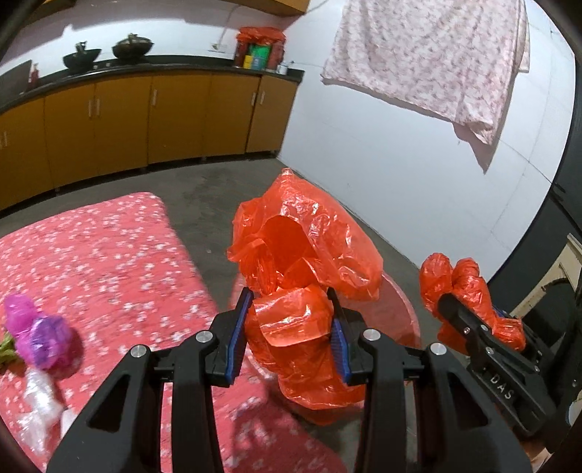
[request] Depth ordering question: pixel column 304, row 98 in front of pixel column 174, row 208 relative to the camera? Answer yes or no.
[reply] No.
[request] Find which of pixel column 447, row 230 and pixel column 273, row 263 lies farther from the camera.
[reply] Pixel column 447, row 230.
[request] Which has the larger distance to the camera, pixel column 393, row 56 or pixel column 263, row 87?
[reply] Pixel column 263, row 87.
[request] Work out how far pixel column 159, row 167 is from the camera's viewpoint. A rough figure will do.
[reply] ~140 centimetres.
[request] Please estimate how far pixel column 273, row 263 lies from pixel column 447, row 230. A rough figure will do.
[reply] ~129 centimetres.
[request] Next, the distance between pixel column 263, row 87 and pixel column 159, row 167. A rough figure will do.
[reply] ~98 centimetres.
